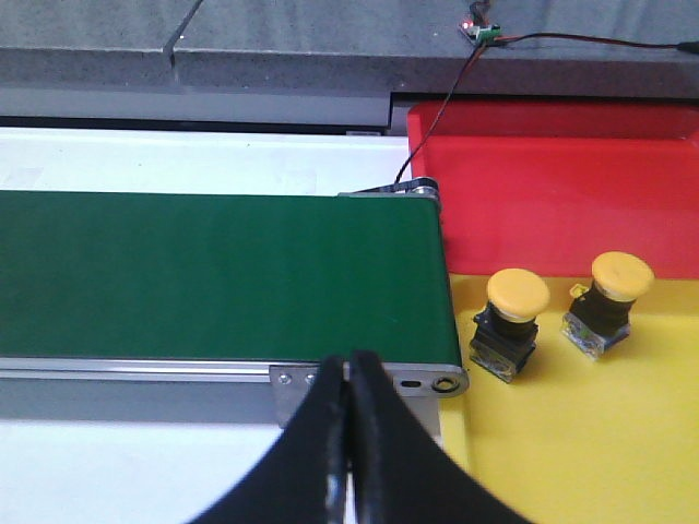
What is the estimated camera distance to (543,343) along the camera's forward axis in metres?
0.401

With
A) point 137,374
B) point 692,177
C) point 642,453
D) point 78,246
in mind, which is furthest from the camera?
point 692,177

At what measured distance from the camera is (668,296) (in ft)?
1.347

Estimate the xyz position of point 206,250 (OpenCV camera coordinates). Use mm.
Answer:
(-96, 1, 373)

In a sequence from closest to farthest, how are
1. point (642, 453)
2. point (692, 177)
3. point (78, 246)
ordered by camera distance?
point (642, 453) < point (78, 246) < point (692, 177)

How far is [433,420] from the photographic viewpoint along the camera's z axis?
0.358 meters

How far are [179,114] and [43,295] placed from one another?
316 mm

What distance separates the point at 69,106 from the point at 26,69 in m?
0.056

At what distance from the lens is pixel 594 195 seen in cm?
52.4

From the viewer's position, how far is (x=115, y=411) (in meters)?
0.365

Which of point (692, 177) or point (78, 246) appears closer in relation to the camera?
point (78, 246)

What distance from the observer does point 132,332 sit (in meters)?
0.322

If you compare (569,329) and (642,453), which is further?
(569,329)

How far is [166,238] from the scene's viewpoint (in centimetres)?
38.0

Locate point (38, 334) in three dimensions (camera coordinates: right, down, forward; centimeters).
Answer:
(-18.2, 5.0, 32.2)

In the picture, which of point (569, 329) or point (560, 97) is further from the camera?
point (560, 97)

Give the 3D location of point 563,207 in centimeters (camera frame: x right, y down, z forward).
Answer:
(20.6, -3.9, 51.3)

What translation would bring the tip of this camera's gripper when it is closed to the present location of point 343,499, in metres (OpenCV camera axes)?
(-0.003, -0.001, -0.049)

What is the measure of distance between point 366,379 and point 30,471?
0.331 metres

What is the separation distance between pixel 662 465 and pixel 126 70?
0.566 meters

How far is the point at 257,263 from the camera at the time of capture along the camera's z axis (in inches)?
14.31

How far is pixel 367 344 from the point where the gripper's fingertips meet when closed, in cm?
20.2

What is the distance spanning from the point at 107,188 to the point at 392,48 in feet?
1.043

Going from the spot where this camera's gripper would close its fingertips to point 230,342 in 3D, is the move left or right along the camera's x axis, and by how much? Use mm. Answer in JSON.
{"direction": "left", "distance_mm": 71}

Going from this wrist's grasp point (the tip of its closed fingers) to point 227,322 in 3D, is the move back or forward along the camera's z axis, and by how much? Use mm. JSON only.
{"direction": "forward", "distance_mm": 212}

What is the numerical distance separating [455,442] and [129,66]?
0.471 metres

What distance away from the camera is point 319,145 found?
1.951ft
